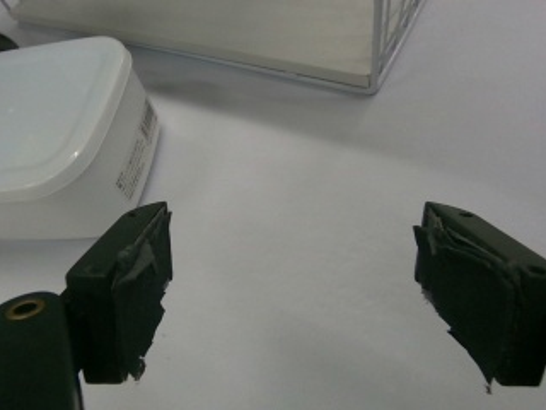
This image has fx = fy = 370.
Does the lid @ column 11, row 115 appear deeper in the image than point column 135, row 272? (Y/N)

Y.

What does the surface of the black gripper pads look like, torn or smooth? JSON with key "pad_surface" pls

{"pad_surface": "torn"}

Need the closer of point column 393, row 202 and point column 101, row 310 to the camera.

Point column 101, row 310.

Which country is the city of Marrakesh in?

Morocco

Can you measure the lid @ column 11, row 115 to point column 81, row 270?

7.0 in.

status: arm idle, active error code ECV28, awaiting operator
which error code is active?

ECV28

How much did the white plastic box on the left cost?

Can't tell from the photo.

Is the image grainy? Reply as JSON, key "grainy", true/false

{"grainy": true}

